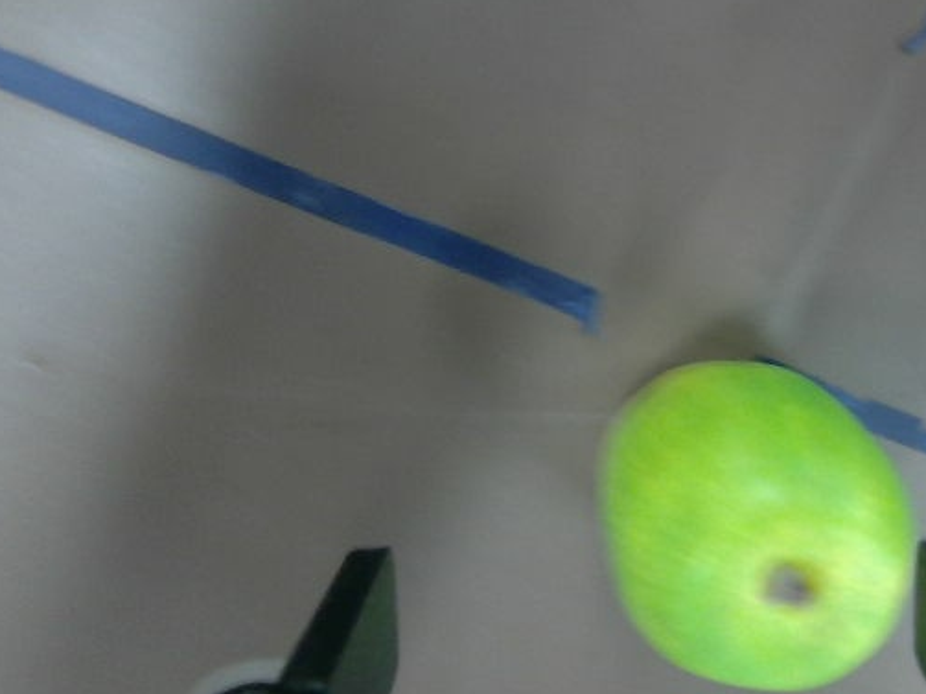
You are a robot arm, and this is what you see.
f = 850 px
**Give the lateral move that would center the gripper on the apple at pixel (759,520). Reply in plain English.**
The side offset from the fingertips to the apple at pixel (759,520) works out to 2.7 centimetres right.

**The apple at pixel (759,520): how far in front of the fingers, along the direction the hand points? Reply in plain English.**
Along the tool axis, the apple at pixel (759,520) sits beyond the tool tip by 3.1 centimetres.

